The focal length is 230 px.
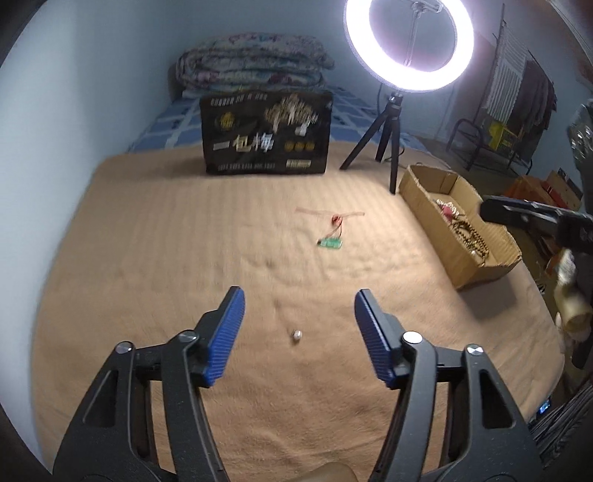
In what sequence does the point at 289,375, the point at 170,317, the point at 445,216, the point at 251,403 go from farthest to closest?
the point at 445,216 → the point at 170,317 → the point at 289,375 → the point at 251,403

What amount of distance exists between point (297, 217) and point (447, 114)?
2257mm

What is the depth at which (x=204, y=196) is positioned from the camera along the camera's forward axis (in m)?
0.360

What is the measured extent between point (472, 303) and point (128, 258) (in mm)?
514

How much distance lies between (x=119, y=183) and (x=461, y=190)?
0.751 m

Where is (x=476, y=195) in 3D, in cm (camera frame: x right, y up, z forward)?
(39.1, 8.4, 38.1)

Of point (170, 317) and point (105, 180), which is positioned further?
point (105, 180)

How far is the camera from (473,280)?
263mm

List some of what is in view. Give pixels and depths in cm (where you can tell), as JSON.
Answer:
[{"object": "small silver ring", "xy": [297, 334]}, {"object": "black printed bag", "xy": [264, 133], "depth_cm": 38.3}, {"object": "tan blanket", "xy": [185, 241], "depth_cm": 29.2}, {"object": "red cord", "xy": [337, 220]}, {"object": "ring light", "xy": [407, 44]}, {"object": "box", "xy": [456, 227]}]

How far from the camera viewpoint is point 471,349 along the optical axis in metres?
0.060

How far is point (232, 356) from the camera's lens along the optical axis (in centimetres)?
20.1

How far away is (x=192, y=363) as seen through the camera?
6.3 cm

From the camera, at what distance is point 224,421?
15.2 cm

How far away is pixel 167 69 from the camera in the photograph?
69.0cm

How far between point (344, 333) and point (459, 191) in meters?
0.437

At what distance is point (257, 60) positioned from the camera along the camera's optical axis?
0.805 metres

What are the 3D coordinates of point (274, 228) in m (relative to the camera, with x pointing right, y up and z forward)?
(-0.032, 0.007, 0.329)

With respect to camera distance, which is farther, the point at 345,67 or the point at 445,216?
the point at 345,67
